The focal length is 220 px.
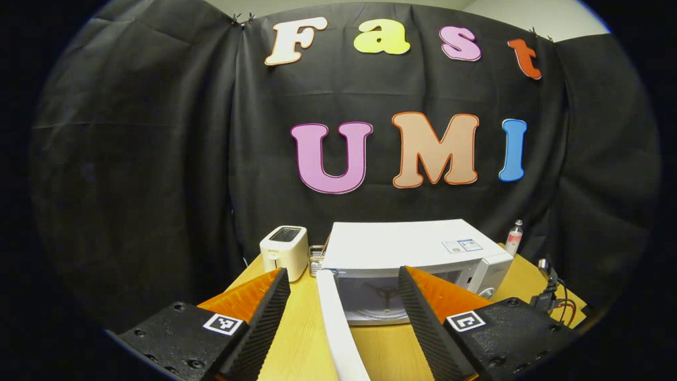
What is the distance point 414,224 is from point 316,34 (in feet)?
2.912

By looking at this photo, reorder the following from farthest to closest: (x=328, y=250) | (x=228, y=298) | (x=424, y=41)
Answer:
(x=424, y=41) > (x=328, y=250) > (x=228, y=298)

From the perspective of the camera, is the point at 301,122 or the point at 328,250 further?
the point at 301,122

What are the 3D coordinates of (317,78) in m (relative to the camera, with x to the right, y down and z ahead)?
(-0.083, -0.472, 0.703)

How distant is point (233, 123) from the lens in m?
0.747

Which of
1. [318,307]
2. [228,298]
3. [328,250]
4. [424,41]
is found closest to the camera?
[228,298]

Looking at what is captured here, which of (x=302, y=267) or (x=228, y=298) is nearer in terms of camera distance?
(x=228, y=298)

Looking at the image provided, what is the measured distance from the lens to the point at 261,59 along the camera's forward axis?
2.266 ft

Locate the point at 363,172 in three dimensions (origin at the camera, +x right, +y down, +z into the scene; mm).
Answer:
(88, -73, 761)

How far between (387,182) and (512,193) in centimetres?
55.1

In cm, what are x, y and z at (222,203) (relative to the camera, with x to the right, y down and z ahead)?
(-46.9, 6.5, 78.1)

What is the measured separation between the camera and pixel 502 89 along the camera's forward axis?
60.2 centimetres

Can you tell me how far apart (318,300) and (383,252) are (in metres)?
0.294

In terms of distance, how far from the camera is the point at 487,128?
0.654 metres

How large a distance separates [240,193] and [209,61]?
62.7 centimetres

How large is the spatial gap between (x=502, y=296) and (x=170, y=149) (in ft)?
3.738

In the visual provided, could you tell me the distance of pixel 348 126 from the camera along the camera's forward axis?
73.0cm

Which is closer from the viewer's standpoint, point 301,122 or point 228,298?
point 228,298

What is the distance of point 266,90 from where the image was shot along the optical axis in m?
0.720

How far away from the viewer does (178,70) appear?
18.18 inches

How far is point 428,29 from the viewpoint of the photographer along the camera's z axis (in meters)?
0.593

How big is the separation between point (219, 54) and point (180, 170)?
558mm

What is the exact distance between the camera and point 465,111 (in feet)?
2.161
